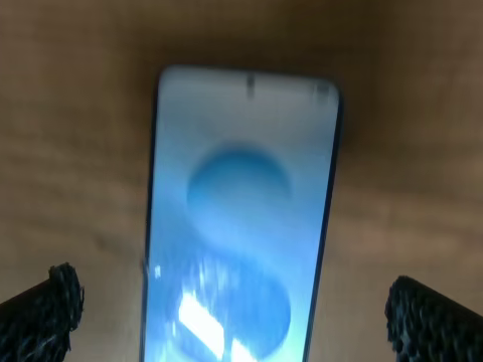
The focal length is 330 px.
How far am I from the phone near 248,126, measured at the fingertips in mm? Leave out the unit.
65

